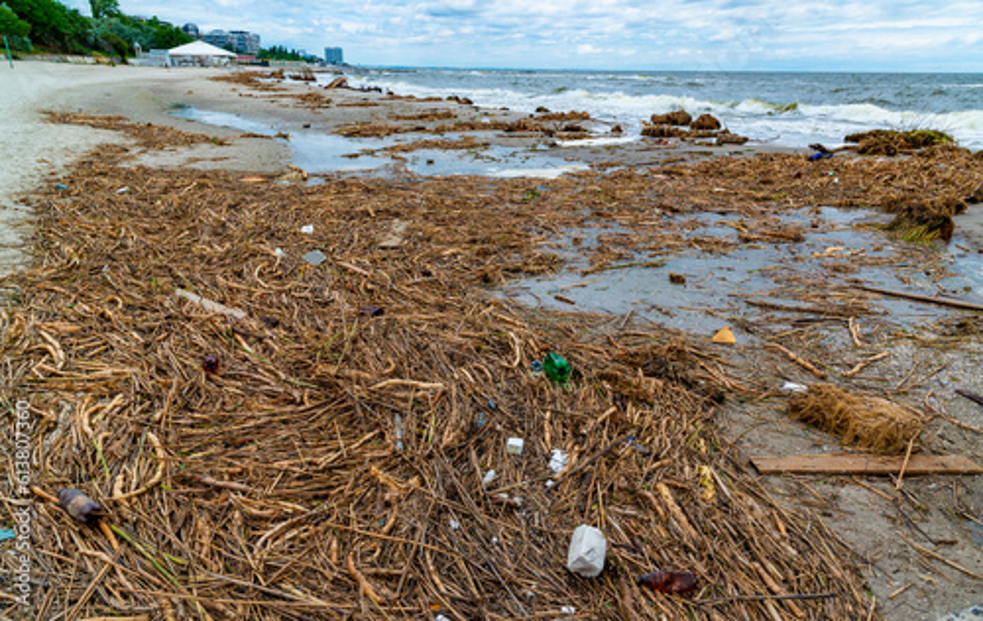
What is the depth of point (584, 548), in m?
1.634
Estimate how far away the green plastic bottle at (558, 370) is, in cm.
269.0
